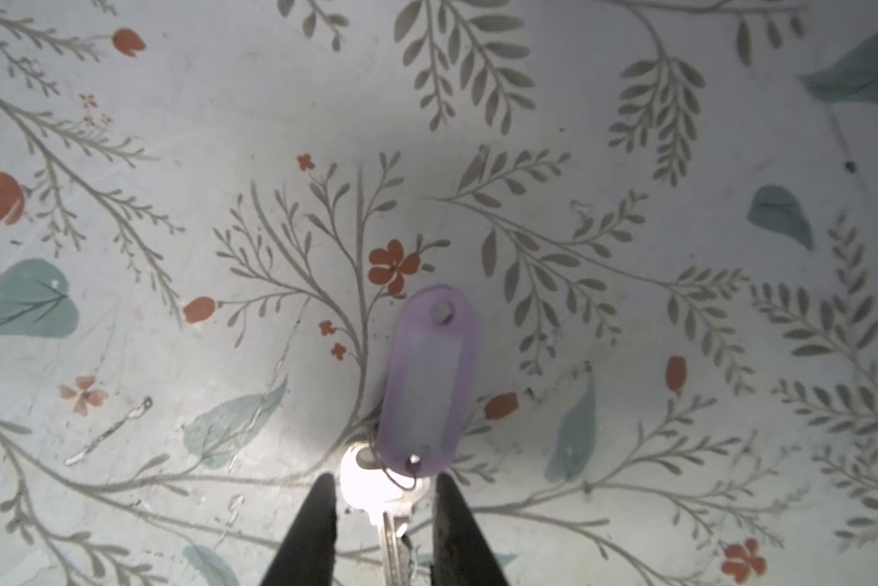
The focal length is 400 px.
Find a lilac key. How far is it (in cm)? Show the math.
Pixel: (436, 332)
Edge pixels: (414, 474), (446, 286)
Size in pixels = √((446 - 414)² + (474 - 286)²) = 191 px
Physical size ≈ 4.8 cm
Distance from the camera = focal length · physical size / size in pixels = 400 · 4.8 / 191 = 10.1 cm
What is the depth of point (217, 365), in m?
0.107
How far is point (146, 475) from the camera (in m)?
0.110
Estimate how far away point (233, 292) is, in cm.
10.4
